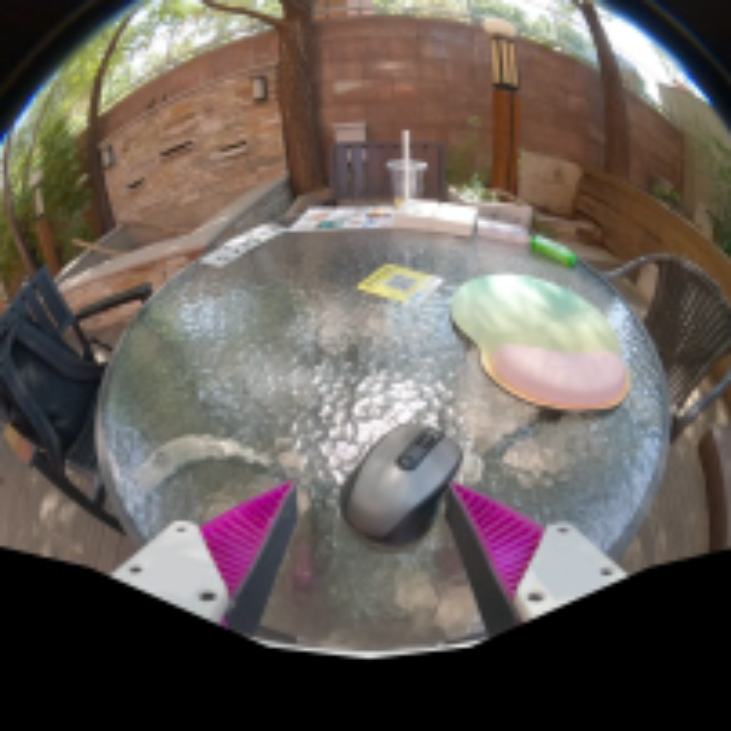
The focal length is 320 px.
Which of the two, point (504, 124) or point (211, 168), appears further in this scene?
point (211, 168)

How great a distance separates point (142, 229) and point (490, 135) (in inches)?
171.34

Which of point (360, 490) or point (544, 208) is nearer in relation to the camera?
point (360, 490)

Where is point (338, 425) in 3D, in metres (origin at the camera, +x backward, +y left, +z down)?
(-0.251, 0.022, 0.048)

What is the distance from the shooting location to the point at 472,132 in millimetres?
2553

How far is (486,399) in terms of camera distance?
0.260 metres

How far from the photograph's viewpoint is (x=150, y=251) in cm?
159.9

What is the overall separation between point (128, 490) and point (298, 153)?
3271mm

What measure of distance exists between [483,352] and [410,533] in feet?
0.627

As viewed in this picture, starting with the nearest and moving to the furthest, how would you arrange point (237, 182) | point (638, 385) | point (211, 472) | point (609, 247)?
point (211, 472), point (638, 385), point (609, 247), point (237, 182)

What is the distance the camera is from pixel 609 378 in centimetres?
23.8

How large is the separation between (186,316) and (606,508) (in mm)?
521

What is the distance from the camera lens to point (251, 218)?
205.9cm

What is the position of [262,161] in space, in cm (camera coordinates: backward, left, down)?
(-266.6, 108.1, -213.9)

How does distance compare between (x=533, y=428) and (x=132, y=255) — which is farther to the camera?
(x=132, y=255)

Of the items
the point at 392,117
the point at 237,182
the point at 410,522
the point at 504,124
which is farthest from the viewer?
the point at 237,182

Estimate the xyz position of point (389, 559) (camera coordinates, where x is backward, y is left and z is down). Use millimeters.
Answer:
(-171, -14, 120)

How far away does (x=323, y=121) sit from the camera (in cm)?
256.2

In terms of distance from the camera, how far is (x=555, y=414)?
240mm

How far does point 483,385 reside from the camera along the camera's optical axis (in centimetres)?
27.2

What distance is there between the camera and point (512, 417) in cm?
24.3

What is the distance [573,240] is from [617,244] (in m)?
0.505

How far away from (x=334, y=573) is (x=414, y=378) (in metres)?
0.179
